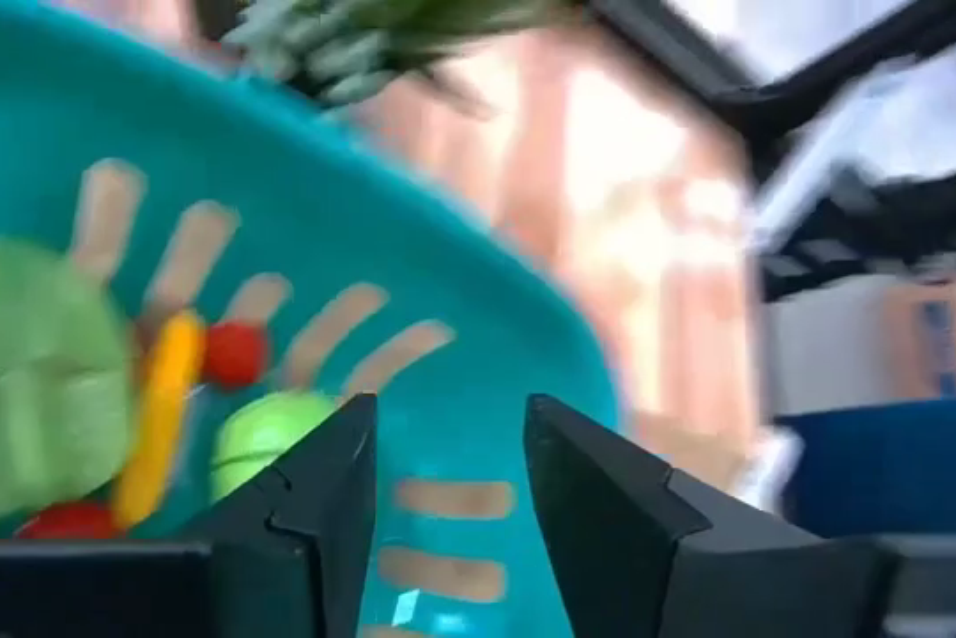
> how much do we shift the wrist sideways to center the fingers on the basket seen at 9,105
Tell me briefly.
0.101 m to the left or so.
> Which way, up or down in the wrist camera picture, should the jaws move so they point straight at the basket seen at 9,105? Tell me briefly.
Needs to go up.
> In gripper-forward terms, how far away is the basket seen at 9,105 from the tips? Tell me briefly.
Around 0.041 m forward.
